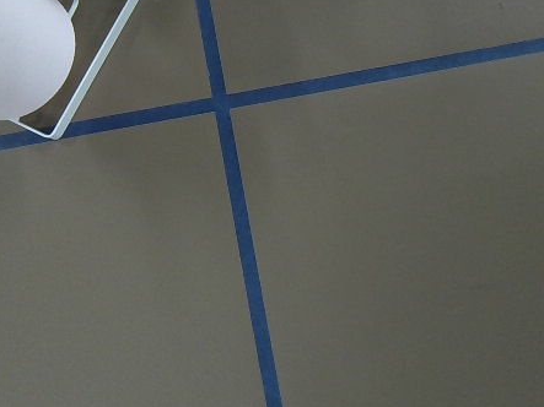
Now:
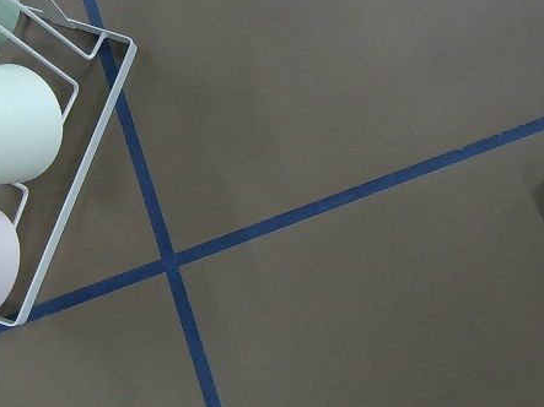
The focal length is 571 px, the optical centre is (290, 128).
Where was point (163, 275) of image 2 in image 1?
[212, 114]
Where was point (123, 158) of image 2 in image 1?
out of view
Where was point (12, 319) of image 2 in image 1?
[47, 132]
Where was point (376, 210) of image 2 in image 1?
[448, 86]
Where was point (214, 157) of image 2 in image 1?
[283, 0]
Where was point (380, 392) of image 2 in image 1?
[420, 269]
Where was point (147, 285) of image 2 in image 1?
[194, 121]
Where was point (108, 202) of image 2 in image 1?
[163, 29]
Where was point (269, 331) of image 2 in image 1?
[315, 190]
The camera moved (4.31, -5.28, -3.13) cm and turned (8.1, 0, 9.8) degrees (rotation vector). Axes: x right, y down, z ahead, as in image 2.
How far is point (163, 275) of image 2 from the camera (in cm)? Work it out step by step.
Same point in image 1: (212, 114)
Lens distortion: small
Corrected for the turn = (212, 114) rotated by (-8.1, 0, -9.8) degrees = (217, 208)
Shift in y = 208 - 275 = -67 px
Pixels from centre = 208 - 128 = 80 px
Depth = (focal length · move down - pixels from centre · move ahead) / shift = (571 · (-5.28) - 80 · (-3.13)) / (-67) = (-3014.88 - (-250.4)) / (-67) = -2764.48 / (-67) = 41.3 cm
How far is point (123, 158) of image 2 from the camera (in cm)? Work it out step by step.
Same point in image 1: out of view, so can't triangulate
Depth ≈ 43.8 cm
